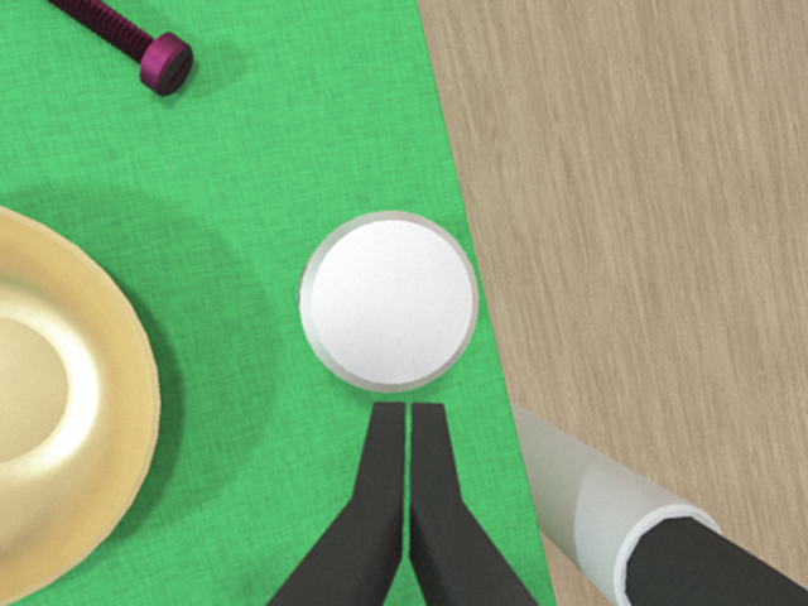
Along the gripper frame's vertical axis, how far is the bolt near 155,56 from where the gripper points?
6.7 cm up.
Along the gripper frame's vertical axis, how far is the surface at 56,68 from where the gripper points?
6.0 cm up.
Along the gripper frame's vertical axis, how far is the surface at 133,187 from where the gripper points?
0.4 cm up.
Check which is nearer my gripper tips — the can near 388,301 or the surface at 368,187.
The can near 388,301.
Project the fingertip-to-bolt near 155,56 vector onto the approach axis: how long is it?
Roughly 18.0 cm.
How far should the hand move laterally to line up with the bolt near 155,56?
12.4 cm to the left.
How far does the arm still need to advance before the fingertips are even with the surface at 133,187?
Roughly 17.5 cm.
